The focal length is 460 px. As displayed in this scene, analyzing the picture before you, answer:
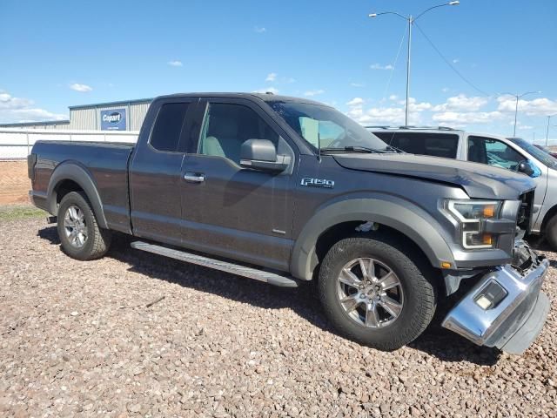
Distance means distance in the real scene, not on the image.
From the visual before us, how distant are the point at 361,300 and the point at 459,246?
0.85m

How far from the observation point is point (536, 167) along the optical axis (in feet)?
21.8

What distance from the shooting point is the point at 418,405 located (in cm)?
283

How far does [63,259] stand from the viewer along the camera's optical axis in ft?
18.8

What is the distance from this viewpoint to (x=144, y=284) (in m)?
4.88

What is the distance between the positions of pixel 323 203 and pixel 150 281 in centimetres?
237

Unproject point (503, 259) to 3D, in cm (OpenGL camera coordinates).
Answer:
(155, -34, -315)

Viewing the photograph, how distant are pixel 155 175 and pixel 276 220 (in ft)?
4.99

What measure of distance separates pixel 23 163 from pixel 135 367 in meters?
22.9

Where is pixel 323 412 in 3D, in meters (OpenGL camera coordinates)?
(0.27, -1.22, -2.75)

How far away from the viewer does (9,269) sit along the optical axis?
5316 millimetres

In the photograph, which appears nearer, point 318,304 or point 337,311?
point 337,311

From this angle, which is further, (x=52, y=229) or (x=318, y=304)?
(x=52, y=229)

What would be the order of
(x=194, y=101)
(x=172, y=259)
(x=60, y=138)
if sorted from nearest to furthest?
(x=194, y=101) → (x=172, y=259) → (x=60, y=138)

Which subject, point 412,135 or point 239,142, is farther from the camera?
point 412,135

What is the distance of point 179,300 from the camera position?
4418 mm

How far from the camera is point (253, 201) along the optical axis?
12.9ft

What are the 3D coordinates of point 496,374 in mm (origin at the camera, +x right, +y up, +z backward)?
(1523, -1152, -3197)

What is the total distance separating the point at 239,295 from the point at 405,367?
1.84 metres

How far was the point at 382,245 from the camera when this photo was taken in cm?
336

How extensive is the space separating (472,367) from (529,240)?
482 centimetres

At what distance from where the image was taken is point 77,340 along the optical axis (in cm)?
355

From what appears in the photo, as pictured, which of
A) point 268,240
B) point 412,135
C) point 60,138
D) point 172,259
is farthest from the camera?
point 60,138
